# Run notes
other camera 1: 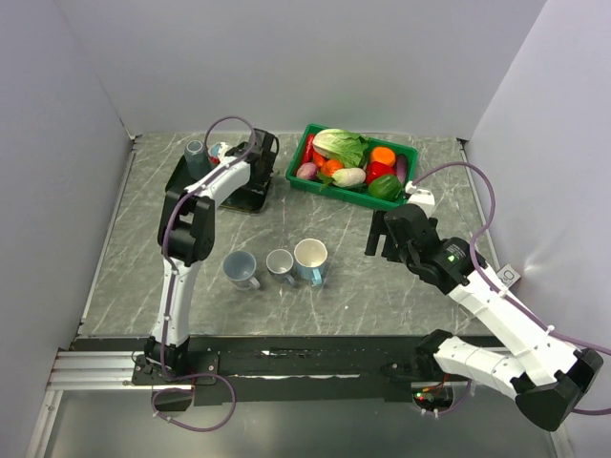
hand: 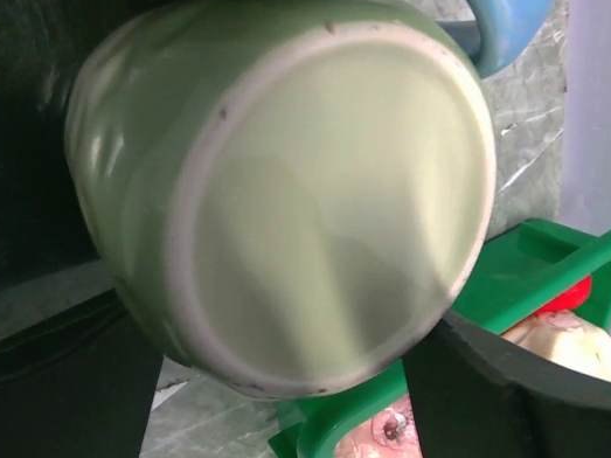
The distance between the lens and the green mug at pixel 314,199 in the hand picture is 0.08 m.
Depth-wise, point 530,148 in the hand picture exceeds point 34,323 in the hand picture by 0.13 m.
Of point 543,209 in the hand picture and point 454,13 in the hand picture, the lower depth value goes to point 454,13 in the hand picture.
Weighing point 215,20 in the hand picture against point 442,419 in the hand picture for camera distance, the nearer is point 215,20 in the hand picture.
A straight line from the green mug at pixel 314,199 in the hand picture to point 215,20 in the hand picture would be 0.03 m long.
